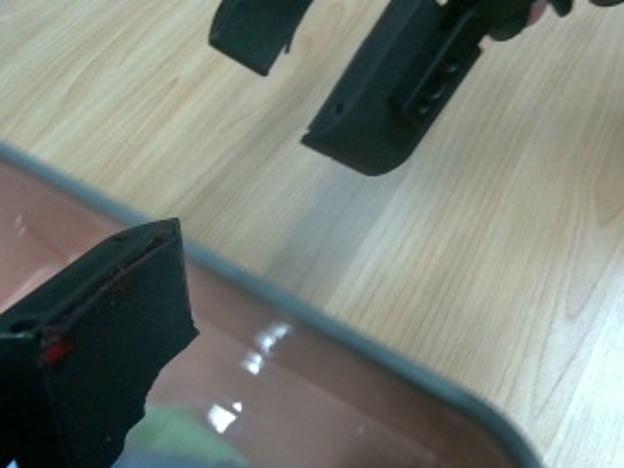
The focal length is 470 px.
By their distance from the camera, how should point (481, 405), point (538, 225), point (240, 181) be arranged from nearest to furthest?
point (481, 405) → point (538, 225) → point (240, 181)

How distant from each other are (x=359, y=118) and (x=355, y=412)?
0.147 meters

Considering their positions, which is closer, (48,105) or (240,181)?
(240,181)

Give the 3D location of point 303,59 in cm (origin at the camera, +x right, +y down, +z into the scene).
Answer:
(-0.5, -12.0, 32.3)

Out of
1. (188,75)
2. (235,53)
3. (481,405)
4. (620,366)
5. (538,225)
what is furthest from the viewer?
(188,75)

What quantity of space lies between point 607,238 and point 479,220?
6.6 cm

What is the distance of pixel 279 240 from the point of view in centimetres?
25.8

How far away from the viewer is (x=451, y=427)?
0.145 m

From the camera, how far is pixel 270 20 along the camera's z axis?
6.00 inches

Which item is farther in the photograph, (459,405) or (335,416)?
(335,416)

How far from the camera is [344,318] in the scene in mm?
231

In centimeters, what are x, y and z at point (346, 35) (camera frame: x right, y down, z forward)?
(2.5, -14.1, 33.0)

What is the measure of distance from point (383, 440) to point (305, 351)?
6.0 centimetres

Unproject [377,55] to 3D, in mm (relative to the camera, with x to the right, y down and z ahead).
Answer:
(14, -37, 96)

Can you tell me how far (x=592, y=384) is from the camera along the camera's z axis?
0.196 metres

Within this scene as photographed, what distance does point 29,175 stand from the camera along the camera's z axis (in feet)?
0.639

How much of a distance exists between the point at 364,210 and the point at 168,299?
7.32 inches

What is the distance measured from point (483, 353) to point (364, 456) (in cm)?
7.0

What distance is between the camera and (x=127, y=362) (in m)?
0.072

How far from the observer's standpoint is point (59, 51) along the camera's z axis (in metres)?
0.364

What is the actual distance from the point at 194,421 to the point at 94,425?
161mm

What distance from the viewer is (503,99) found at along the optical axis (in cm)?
28.3
